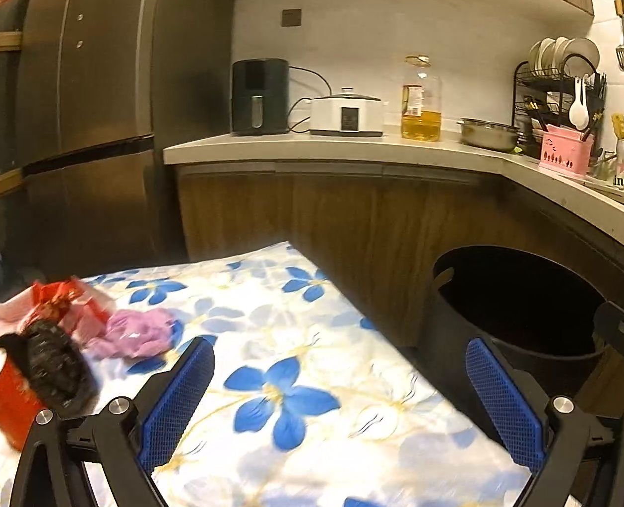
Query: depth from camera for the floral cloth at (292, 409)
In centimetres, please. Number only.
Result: 24
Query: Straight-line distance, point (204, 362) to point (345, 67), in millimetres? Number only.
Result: 1366
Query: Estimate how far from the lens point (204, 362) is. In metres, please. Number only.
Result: 0.11
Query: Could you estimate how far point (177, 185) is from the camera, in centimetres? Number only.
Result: 89
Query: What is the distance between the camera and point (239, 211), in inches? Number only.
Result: 35
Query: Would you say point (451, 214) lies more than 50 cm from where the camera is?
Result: yes
